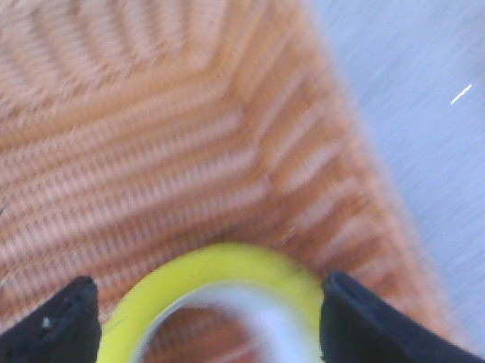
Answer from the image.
Sideways adjustment for the tape (centimetres)?
Answer:
Right by 2.2 cm.
sideways offset the brown wicker basket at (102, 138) vs gripper
In centimetres, please.
Answer:
Left by 6.4 cm.
How far does the TCP still need to travel forward to reach the level of the tape (centimetres)?
Answer:
Approx. 9.2 cm.
i need the depth for the brown wicker basket
In centimetres, please.
Answer:
Approx. 28.0 cm.
